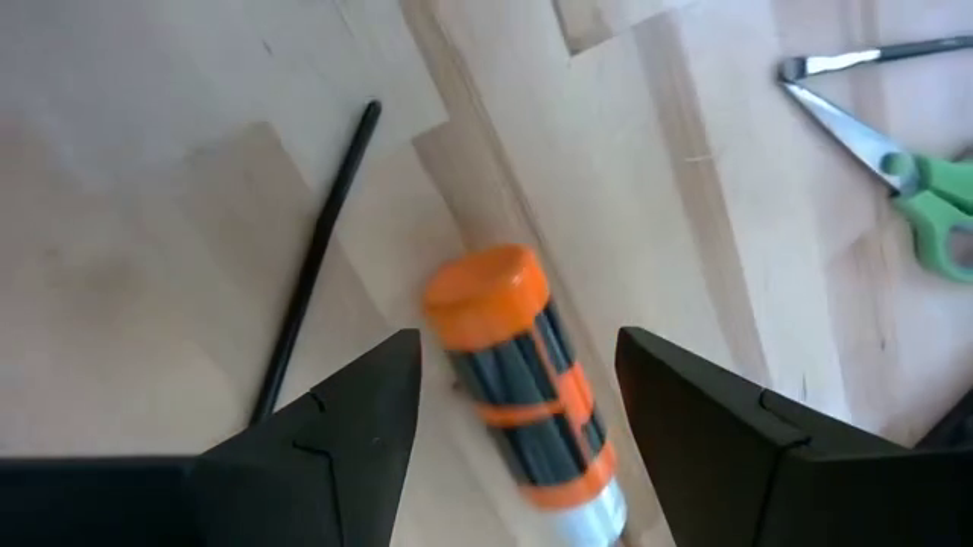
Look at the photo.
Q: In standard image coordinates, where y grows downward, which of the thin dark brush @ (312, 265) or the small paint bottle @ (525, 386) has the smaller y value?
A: the thin dark brush
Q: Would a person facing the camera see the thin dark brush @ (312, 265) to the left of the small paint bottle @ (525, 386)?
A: no
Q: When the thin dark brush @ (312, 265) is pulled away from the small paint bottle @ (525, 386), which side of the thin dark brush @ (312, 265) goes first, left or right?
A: left
